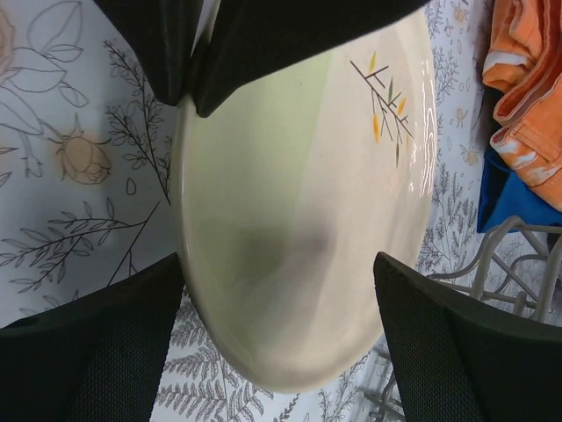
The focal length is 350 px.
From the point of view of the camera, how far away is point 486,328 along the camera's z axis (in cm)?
6.9

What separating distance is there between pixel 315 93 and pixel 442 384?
0.404 ft

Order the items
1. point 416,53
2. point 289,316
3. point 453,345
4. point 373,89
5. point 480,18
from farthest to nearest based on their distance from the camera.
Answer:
point 480,18 > point 416,53 > point 373,89 > point 289,316 > point 453,345

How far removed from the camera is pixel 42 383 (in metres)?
0.062

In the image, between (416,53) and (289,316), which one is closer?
(289,316)

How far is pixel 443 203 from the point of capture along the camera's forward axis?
283mm

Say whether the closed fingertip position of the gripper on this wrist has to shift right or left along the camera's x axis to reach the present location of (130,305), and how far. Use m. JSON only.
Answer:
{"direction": "left", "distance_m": 0.041}

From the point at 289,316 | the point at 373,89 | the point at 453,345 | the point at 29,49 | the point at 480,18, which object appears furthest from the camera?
the point at 480,18

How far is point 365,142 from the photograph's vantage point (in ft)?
0.614

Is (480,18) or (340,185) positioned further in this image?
(480,18)

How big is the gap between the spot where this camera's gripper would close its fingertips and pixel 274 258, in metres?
0.003

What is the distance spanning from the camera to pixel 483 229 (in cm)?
31.7

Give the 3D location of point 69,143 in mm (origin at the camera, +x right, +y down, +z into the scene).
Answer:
(-82, -28, 133)

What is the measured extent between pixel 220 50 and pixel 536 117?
0.974 ft

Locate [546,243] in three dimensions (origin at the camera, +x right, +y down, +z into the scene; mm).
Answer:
(325, 34, 417)

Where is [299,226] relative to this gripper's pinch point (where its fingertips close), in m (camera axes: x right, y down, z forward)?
(0.010, -0.014, 0.011)

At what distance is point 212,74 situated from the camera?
0.246 ft

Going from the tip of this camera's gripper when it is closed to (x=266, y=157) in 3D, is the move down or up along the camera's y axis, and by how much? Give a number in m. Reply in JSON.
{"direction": "up", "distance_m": 0.042}

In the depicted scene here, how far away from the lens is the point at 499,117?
28.6cm

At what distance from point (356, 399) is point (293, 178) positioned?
6.85 inches

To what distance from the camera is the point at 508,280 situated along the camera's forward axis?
359 mm

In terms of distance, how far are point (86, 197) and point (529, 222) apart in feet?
1.299

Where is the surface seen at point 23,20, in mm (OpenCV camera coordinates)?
(-92, -69, 122)

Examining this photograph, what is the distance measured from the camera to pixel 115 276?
146 millimetres

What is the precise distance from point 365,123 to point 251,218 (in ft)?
0.291

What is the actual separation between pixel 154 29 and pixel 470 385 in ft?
0.310

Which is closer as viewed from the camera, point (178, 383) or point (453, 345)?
point (453, 345)
